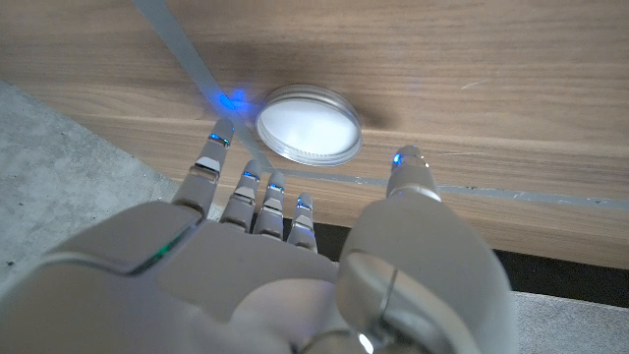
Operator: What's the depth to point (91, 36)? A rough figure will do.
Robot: That's 14 cm.
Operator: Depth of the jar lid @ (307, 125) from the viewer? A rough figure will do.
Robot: The camera is 17 cm from the jar lid @ (307, 125).
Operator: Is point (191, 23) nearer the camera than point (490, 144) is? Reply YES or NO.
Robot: YES
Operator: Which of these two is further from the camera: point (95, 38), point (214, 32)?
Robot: It's point (95, 38).
